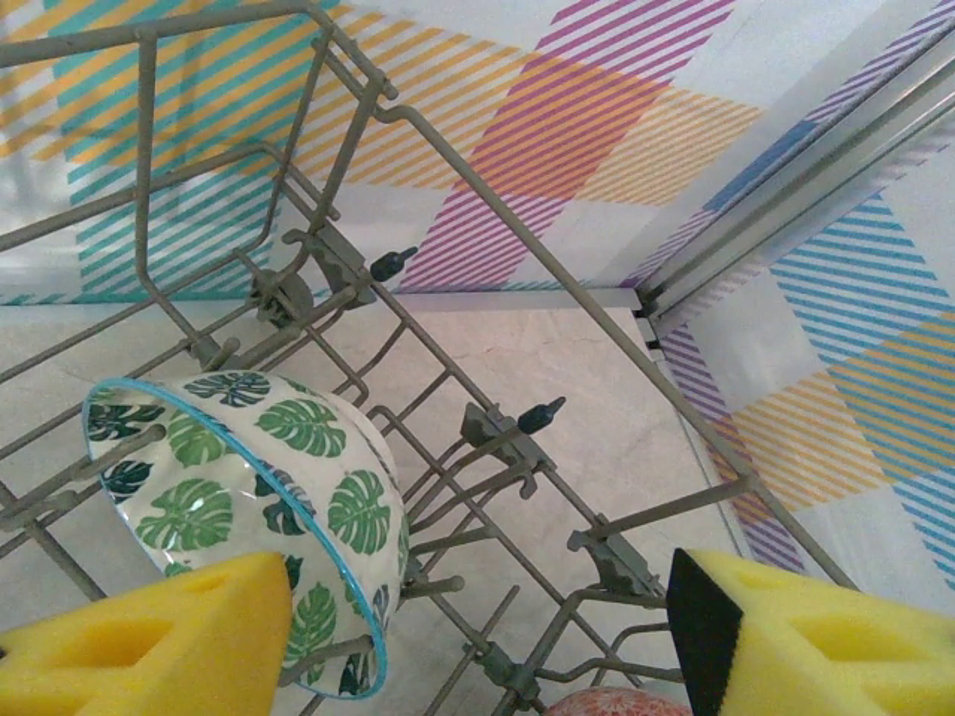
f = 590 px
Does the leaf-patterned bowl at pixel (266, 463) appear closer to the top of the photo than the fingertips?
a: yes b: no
a
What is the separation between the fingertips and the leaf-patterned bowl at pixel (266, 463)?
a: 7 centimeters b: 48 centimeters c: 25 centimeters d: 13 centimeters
a
